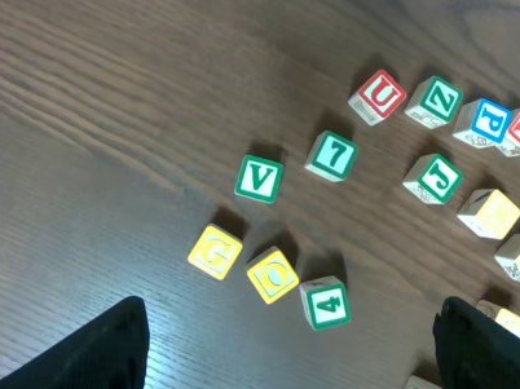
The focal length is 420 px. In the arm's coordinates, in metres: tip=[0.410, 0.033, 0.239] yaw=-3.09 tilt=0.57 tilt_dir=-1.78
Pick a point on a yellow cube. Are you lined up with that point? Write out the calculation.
Yellow cube: pixel (217, 248)
Spot straight below the gripper: (238, 246)
Gap right in the image ≈ -0.015 m
Gap up in the image ≈ -0.002 m
Image right, in the arm's axes = (cos(yaw), sin(yaw)) = (cos(-3.09), sin(-3.09)) = (-0.999, -0.052)
Image up, in the arm's axes = (-sin(yaw), cos(yaw)) = (0.052, -0.999)
Move = gap right * image right + gap up * image up = -0.015 * (-0.999, -0.052) + (-0.002) * (0.052, -0.999) = (0.015, 0.003) m
Goal = tip + move = (0.410, 0.033) + (0.015, 0.003) = (0.425, 0.036) m
Length of the move = sqrt(0.015^2 + 0.003^2) = 0.015 m
Lined up (within 0.02 m)? 0.015 < 0.02, so yes
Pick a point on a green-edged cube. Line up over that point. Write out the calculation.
Green-edged cube: pixel (261, 172)
Spot straight below the gripper: (238, 246)
Gap right in the image ≈ 0.016 m
Gap up in the image ≈ 0.054 m
Image right, in the arm's axes = (cos(yaw), sin(yaw)) = (cos(-3.09), sin(-3.09)) = (-0.999, -0.052)
Image up, in the arm's axes = (-sin(yaw), cos(yaw)) = (0.052, -0.999)
Move = gap right * image right + gap up * image up = 0.016 * (-0.999, -0.052) + 0.054 * (0.052, -0.999) = (-0.013, -0.055) m
Goal = tip + move = (0.410, 0.033) + (-0.013, -0.055) = (0.397, -0.022) m
Length of the move = sqrt((-0.013)^2 + (-0.055)^2) = 0.057 m
Lined up before the move (within 0.02 m)? 0.057 >= 0.02, so no
